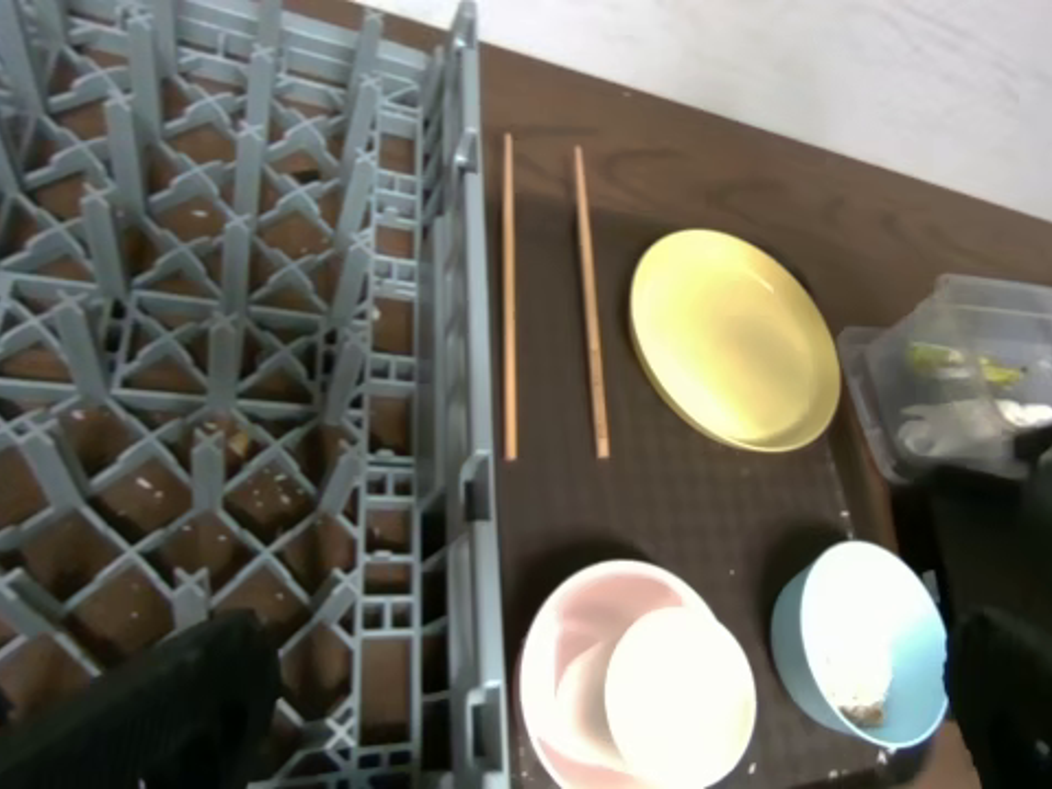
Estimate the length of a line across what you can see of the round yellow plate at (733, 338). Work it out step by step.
Actual size ≈ 18.4 cm
Opposite edges: (645, 255), (821, 430)
Size in the image = √((821 - 645)² + (430 - 255)²) = 248 px
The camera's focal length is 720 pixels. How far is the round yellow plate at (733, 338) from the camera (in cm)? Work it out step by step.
Distance = focal length × actual size / size in the image = 720 × 18.4 / 248 = 53.4 cm
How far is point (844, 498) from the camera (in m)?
0.532
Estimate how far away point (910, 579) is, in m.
0.465
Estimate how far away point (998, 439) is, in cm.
51.1
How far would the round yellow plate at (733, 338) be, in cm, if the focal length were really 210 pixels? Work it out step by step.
Distance = focal length × actual size / size in the image = 210 × 18.4 / 248 = 15.6 cm
